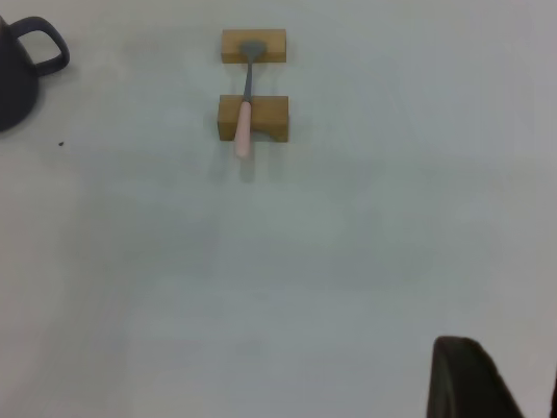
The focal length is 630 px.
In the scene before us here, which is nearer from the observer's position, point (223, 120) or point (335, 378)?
point (335, 378)

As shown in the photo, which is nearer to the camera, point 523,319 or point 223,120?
point 523,319

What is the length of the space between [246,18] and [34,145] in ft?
0.774

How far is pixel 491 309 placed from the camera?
0.485m

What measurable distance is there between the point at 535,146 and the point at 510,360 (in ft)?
0.630

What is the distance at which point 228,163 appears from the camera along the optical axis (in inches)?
21.55

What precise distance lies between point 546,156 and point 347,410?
27.6 centimetres

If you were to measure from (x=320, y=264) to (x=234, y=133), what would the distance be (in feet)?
0.451

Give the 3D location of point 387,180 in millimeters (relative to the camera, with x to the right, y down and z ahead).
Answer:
(92, -24, 538)

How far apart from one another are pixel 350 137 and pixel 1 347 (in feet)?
1.079

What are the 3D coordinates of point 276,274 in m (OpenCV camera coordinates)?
(-0.002, 0.052, 0.499)

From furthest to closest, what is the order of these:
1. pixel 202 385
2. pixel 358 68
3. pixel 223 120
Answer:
pixel 358 68 → pixel 223 120 → pixel 202 385

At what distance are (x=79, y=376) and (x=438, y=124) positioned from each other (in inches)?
14.27

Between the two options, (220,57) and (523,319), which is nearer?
(523,319)

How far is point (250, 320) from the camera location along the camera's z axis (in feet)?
1.579

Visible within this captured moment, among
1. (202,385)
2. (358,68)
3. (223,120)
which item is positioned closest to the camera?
(202,385)

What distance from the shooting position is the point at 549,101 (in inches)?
22.65

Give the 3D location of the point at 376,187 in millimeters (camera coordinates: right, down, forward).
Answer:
(82, -18, 535)

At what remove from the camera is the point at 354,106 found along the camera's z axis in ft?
1.885

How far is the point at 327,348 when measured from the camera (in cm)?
47.1

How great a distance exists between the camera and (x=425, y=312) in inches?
19.07

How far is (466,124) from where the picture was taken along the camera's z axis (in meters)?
0.564

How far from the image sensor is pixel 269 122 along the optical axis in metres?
0.535
